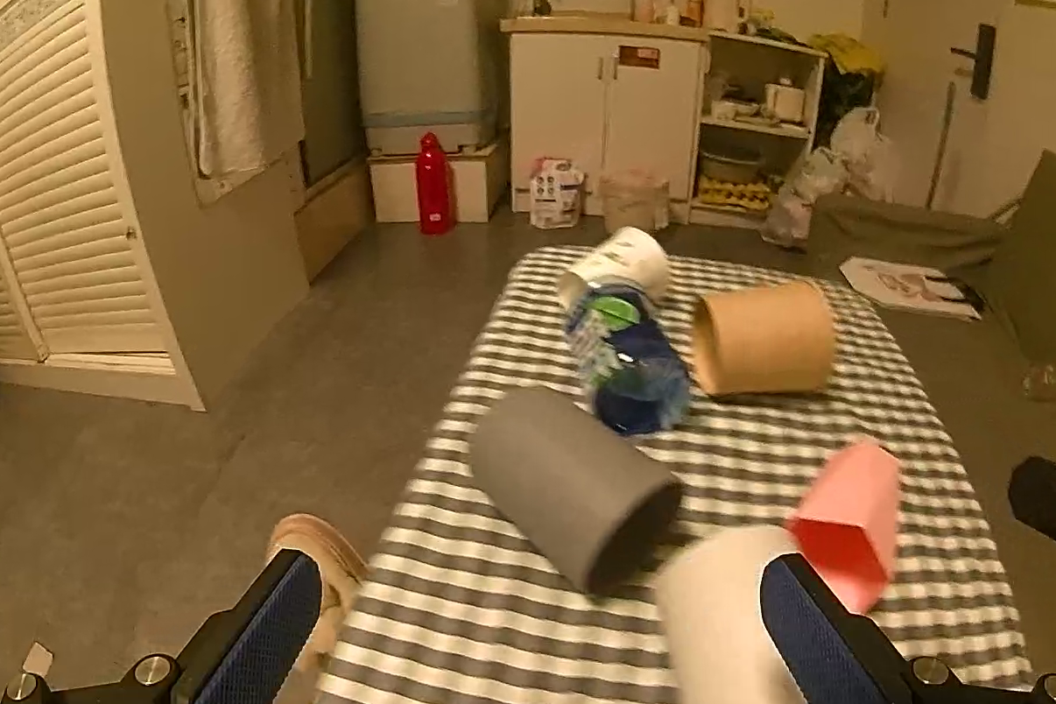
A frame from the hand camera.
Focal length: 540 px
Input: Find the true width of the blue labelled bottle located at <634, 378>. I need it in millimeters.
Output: 60 millimeters
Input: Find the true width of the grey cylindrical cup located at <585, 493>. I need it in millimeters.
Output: 64 millimeters
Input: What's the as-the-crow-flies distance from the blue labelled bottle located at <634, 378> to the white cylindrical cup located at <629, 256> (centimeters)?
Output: 16.0 centimeters
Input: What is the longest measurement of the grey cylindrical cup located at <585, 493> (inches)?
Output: 4.5 inches
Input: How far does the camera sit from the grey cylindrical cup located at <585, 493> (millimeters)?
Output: 232 millimeters
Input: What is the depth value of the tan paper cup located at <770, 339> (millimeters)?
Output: 338 millimeters
